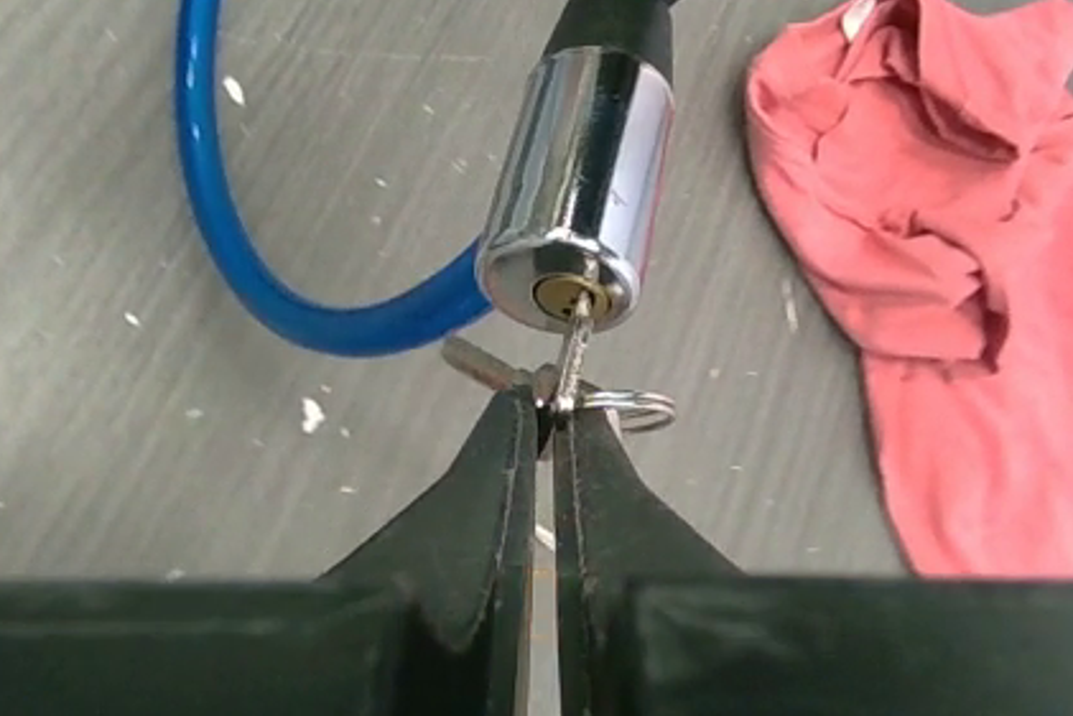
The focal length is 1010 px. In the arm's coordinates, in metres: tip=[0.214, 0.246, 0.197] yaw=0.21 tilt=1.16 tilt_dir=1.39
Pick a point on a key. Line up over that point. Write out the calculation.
Key: at (572, 355)
Going straight down, the gripper lands at: (135, 427)
Gap right in the picture ≈ 0.000 m
Gap up in the picture ≈ 0.009 m
Picture right, in the arm's axes = (cos(yaw), sin(yaw)) = (cos(0.21), sin(0.21)) = (0.978, 0.208)
Picture up, in the arm's axes = (-sin(yaw), cos(yaw)) = (-0.208, 0.978)
Move = gap right × picture right + gap up × picture up = 0.000 × (0.978, 0.208) + 0.009 × (-0.208, 0.978) = (-0.002, 0.009) m
Target = tip + move = (0.214, 0.246) + (-0.002, 0.009) = (0.212, 0.255) m
Distance to move = √((-0.002)² + 0.009²) = 0.009 m
Lined up before the move (within 0.02 m)? 0.009 < 0.02, so yes
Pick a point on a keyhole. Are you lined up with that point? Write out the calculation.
Keyhole: at (564, 296)
Going straight down, the gripper lands at: (135, 427)
Gap right in the picture ≈ -0.001 m
Gap up in the picture ≈ 0.018 m
Picture right, in the arm's axes = (cos(yaw), sin(yaw)) = (cos(0.21), sin(0.21)) = (0.978, 0.208)
Picture up, in the arm's axes = (-sin(yaw), cos(yaw)) = (-0.208, 0.978)
Move = gap right × picture right + gap up × picture up = -0.001 × (0.978, 0.208) + 0.018 × (-0.208, 0.978) = (-0.005, 0.017) m
Target = tip + move = (0.214, 0.246) + (-0.005, 0.017) = (0.209, 0.263) m
Distance to move = √((-0.005)² + 0.017²) = 0.018 m
Lined up (within 0.02 m)? 0.018 < 0.02, so yes
